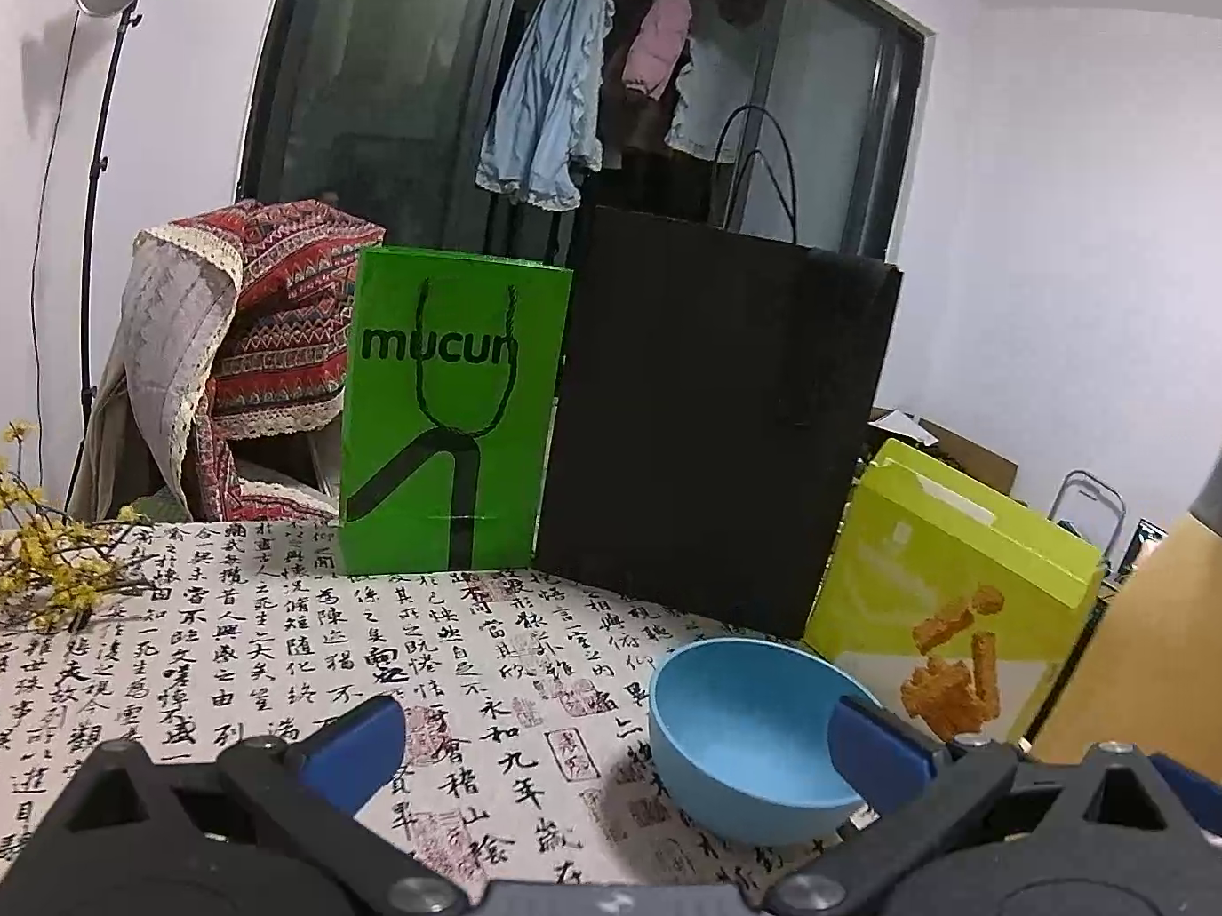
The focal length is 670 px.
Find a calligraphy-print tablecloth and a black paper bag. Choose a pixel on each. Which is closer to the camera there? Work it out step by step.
Calligraphy-print tablecloth: pixel (270, 657), depth ≈ 43.0 cm
Black paper bag: pixel (714, 426), depth ≈ 54.6 cm
Compare the depths: 43.0 < 54.6
Answer: calligraphy-print tablecloth
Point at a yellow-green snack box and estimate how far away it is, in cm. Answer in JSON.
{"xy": [946, 604], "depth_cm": 46.1}
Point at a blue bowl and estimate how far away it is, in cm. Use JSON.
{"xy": [750, 746], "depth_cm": 42.7}
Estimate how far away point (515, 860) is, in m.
0.326
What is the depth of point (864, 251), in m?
2.492
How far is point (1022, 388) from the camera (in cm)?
230.6
